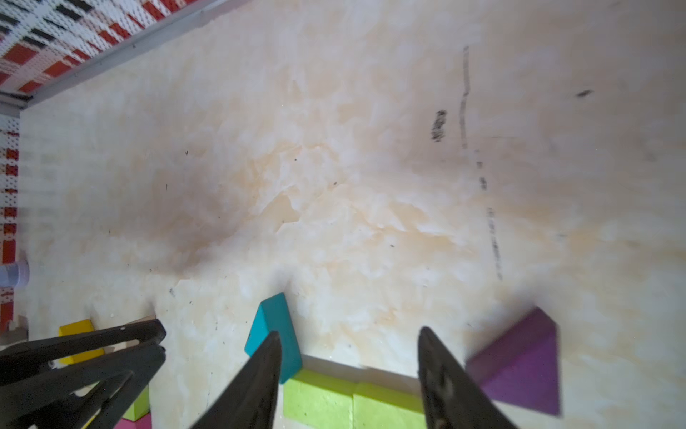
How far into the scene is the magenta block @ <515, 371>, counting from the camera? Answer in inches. 5
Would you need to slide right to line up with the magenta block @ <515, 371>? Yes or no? yes
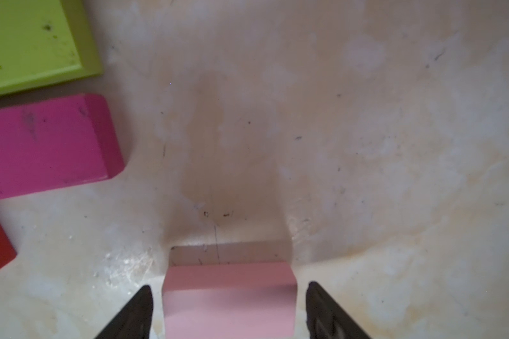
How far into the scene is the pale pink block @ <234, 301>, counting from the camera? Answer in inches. 4
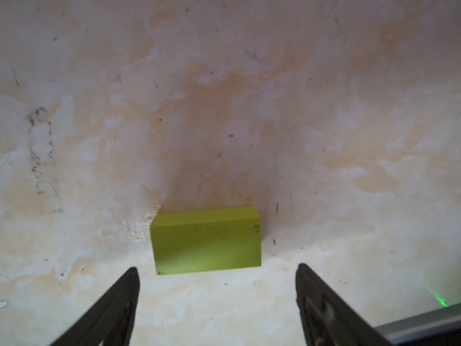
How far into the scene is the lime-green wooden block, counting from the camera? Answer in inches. 4
